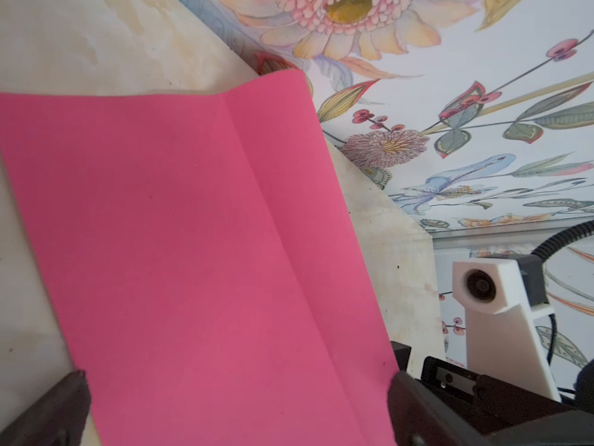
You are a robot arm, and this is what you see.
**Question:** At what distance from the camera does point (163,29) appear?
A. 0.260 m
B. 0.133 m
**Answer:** B

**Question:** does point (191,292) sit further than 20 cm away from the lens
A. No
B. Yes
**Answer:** A

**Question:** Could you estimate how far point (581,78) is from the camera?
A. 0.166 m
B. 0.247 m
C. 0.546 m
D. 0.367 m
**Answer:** B

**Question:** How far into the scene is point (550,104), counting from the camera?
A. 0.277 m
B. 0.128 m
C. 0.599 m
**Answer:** A

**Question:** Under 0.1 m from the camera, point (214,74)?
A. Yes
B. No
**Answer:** B

